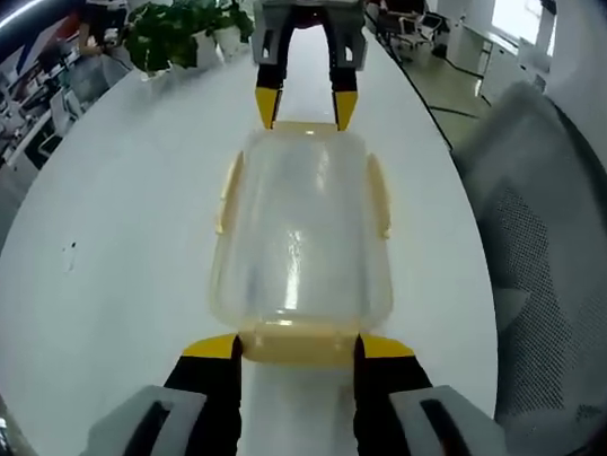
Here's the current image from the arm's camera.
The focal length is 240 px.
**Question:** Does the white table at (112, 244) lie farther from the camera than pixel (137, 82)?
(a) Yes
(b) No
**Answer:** b

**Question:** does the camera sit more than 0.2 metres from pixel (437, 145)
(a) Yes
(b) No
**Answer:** a

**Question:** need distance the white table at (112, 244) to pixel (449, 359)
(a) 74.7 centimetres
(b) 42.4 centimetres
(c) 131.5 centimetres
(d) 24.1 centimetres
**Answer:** b

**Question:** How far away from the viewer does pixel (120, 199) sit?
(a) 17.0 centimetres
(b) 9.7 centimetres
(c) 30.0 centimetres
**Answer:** c

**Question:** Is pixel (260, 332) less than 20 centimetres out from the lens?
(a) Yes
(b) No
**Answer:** a

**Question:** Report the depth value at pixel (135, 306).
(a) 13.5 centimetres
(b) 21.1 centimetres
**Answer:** b

